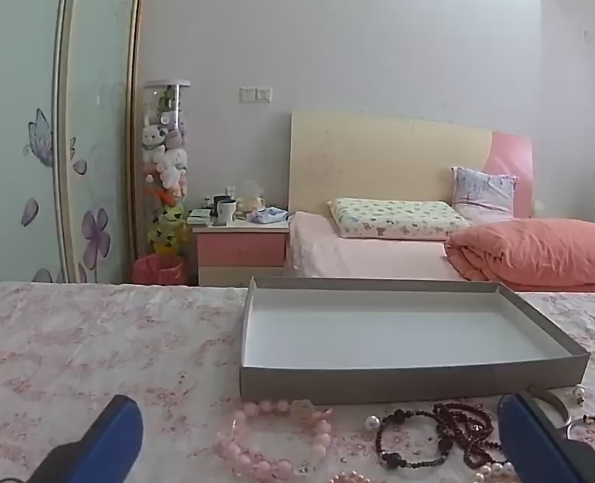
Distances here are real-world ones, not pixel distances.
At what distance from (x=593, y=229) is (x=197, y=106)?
6.641ft

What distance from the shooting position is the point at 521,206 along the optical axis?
2.419 meters

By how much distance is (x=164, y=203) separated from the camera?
7.240ft

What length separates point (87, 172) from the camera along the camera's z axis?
66.93 inches

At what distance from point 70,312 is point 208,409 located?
260 mm

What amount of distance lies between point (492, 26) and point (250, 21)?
1.459 meters

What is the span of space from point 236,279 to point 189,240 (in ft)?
1.068

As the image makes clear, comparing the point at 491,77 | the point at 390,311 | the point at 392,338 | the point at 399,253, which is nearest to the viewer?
the point at 392,338

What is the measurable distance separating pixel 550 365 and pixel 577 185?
287.5 cm

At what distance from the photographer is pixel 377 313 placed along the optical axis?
501 millimetres

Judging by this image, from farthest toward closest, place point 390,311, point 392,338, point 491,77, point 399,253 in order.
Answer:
point 491,77 > point 399,253 > point 390,311 > point 392,338

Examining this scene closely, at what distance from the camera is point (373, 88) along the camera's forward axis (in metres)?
2.335

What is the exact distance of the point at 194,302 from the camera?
0.522 m

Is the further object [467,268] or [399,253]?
[399,253]

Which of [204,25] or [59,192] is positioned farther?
[204,25]

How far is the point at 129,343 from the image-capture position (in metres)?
0.410

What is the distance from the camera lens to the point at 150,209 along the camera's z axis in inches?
86.51

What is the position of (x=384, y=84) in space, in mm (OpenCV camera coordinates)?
(482, -906, 2333)

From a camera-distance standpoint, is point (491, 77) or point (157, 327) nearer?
point (157, 327)

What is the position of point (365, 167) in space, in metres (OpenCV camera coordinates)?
(0.374, -0.413, 2.358)

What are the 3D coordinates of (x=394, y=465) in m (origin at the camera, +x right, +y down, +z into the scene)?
(0.064, 0.149, 0.257)

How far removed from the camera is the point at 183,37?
217.8 centimetres

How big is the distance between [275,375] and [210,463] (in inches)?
3.40
